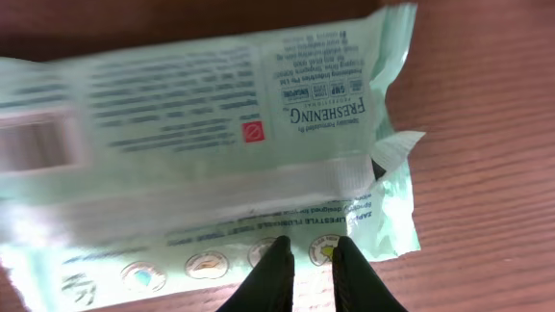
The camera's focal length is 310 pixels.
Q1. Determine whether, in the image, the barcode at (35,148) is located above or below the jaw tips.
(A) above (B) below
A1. A

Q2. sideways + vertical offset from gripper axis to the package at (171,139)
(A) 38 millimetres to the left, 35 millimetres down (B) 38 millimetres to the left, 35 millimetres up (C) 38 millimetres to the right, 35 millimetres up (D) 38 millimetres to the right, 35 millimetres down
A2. B

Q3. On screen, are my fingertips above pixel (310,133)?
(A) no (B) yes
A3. A

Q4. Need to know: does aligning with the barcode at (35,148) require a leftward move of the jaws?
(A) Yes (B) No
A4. A

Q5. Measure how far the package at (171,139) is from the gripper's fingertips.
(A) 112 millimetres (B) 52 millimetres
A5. B

